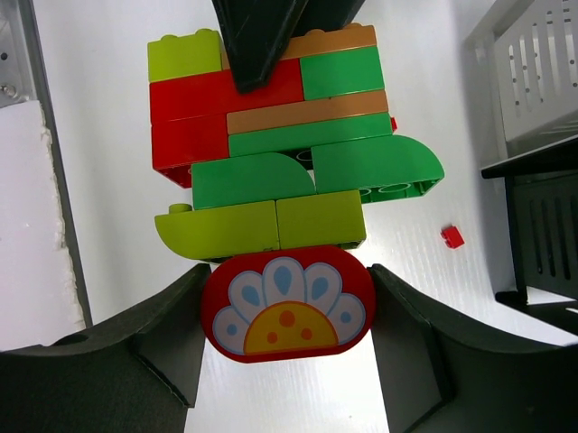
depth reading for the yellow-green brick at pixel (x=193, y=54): 5.9 inches
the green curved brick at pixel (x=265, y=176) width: 0.7 inches
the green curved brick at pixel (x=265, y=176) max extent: 1.7 inches
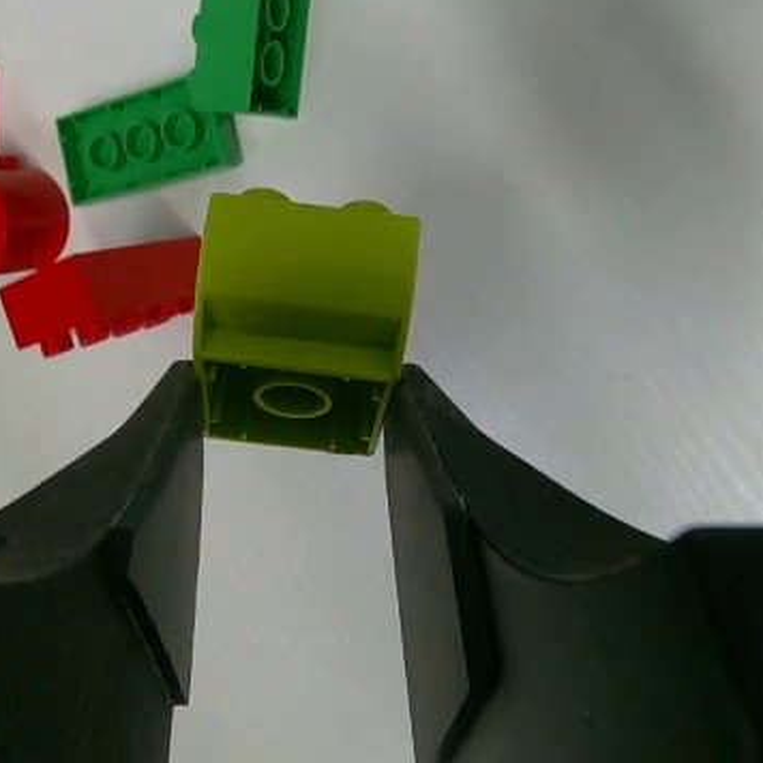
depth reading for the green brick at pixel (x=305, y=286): 4.9 inches
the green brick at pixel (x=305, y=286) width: 1.2 inches
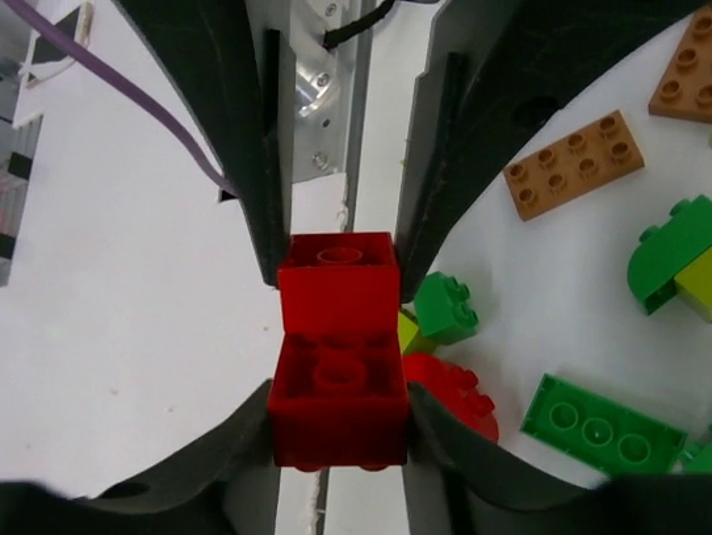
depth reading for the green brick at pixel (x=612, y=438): 9.1 inches
